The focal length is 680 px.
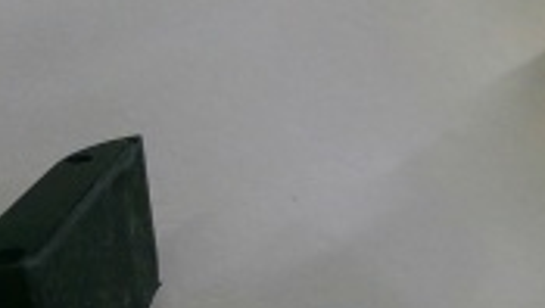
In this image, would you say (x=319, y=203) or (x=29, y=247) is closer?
(x=29, y=247)

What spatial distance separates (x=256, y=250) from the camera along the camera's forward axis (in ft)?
0.392

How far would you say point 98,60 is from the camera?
0.438 feet

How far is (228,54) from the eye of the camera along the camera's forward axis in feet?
0.465

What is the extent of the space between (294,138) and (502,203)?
1.81 inches

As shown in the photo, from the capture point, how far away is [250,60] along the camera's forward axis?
0.142 metres

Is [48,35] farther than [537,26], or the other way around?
[537,26]

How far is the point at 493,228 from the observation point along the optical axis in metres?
0.134

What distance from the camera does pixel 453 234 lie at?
131mm

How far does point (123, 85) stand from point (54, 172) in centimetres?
4.8

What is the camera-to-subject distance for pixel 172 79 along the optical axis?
13.5cm

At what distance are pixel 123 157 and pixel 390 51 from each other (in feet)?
0.271

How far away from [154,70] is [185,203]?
0.030m

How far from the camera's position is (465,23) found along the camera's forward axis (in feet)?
0.538

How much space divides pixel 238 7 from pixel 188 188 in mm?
46

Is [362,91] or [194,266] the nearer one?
[194,266]

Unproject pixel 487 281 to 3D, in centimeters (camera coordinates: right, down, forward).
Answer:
(4.2, 2.5, 12.7)

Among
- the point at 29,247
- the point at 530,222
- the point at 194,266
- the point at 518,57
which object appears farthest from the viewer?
the point at 518,57

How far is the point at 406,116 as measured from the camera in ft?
0.473

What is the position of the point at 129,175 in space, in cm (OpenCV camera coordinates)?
(-1.8, 0.3, 9.0)

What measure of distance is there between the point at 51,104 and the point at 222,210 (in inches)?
1.42

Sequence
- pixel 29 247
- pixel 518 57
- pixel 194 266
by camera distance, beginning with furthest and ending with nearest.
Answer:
pixel 518 57, pixel 194 266, pixel 29 247

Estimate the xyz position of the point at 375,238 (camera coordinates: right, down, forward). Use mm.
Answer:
(20, 16, 126)
